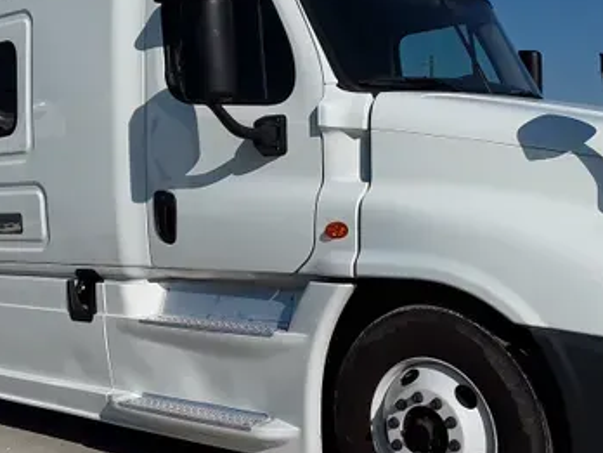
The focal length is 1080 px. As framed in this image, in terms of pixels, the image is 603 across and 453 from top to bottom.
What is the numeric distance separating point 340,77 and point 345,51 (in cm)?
17

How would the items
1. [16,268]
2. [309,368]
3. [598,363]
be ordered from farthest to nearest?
[16,268] → [309,368] → [598,363]

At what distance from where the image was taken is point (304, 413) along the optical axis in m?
4.76

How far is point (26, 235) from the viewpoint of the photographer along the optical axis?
6.00 m

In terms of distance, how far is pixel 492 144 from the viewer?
4.33m

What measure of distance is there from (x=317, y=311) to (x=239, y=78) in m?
1.14

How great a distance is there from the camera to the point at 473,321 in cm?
433

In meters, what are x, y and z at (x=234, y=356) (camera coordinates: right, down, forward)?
(-0.31, 0.60, 5.04)

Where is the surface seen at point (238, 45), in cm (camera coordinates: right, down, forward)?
(-30, -85, 504)

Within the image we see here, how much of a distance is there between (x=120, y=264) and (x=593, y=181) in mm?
2487

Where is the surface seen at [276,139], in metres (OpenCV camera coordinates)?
(-0.11, -0.39, 4.80)

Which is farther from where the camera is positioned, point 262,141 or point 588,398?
point 262,141

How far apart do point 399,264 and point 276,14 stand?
131 cm

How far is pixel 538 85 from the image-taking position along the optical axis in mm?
6381

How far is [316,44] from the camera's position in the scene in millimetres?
4766

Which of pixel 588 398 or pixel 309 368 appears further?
pixel 309 368

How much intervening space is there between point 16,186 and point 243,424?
6.92 feet

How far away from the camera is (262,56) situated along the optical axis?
16.2 ft

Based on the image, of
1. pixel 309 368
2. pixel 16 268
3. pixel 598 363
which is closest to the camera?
pixel 598 363

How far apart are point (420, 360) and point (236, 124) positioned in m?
1.33

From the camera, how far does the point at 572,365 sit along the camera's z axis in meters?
4.02

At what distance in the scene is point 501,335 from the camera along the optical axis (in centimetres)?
428

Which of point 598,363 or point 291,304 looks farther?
point 291,304
